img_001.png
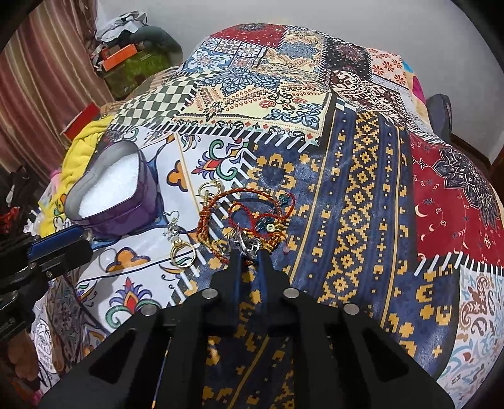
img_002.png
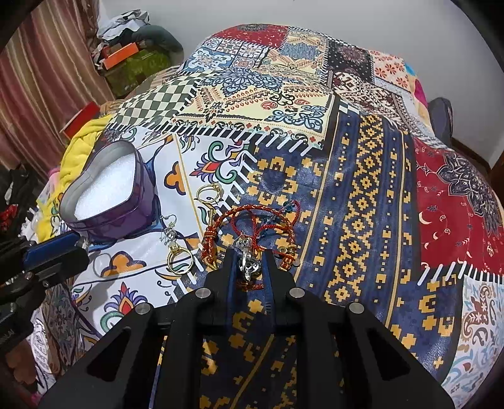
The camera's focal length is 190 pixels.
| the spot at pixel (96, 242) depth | 13.4 cm |
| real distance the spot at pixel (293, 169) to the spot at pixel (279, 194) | 2.4 cm |
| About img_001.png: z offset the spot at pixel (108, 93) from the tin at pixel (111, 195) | 102.8 cm |
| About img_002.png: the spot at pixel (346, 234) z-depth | 12.8 cm |
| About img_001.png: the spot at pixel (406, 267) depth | 9.1 cm |
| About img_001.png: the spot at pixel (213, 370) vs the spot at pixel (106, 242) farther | The spot at pixel (106, 242) |
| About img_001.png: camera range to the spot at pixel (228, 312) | 6.9 cm |
